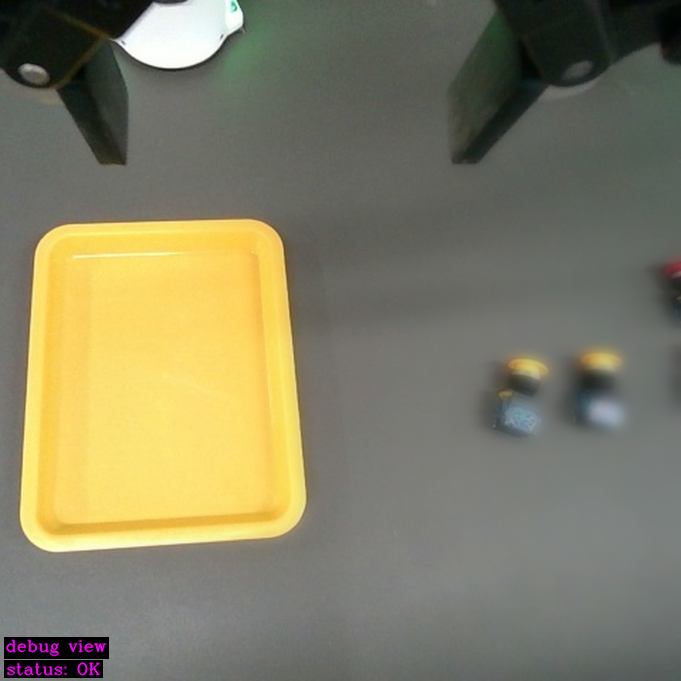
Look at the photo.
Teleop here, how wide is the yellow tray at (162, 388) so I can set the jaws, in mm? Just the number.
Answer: 269
